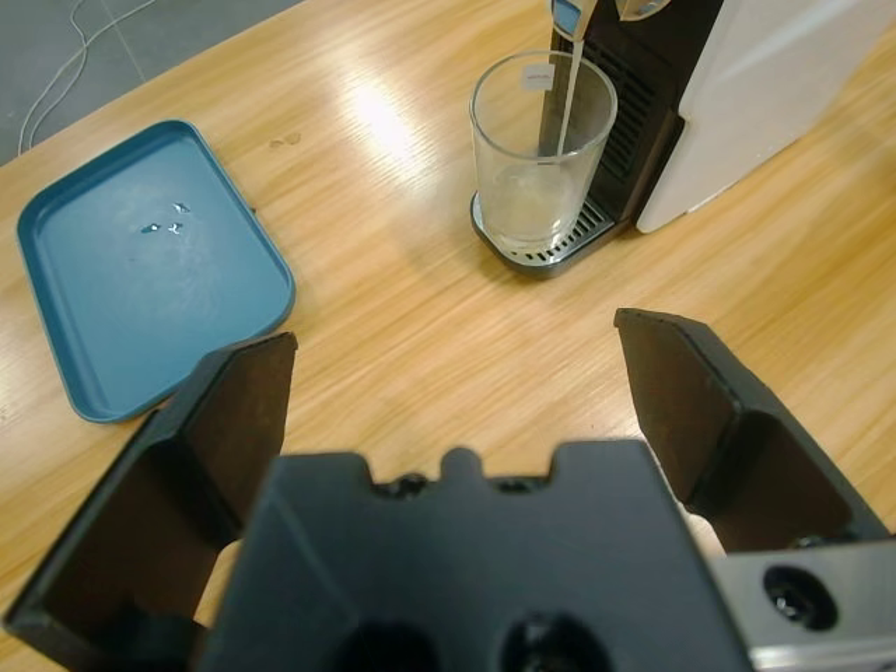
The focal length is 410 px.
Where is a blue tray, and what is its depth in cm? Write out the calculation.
Position in the image: (154, 265)
Edge pixels: (46, 330), (246, 203)
Apparent size = √((246 - 46)² + (330 - 203)²) = 237 px
True size ≈ 17.2 cm
Depth = focal length · true size / apparent size = 410 · 17.2 / 237 = 29.8 cm
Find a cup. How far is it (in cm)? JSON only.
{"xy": [539, 132], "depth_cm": 26.1}
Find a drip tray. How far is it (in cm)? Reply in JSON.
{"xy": [592, 227], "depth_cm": 27.5}
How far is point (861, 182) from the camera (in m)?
0.301
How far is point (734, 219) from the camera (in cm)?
29.8
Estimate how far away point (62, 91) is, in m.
1.560
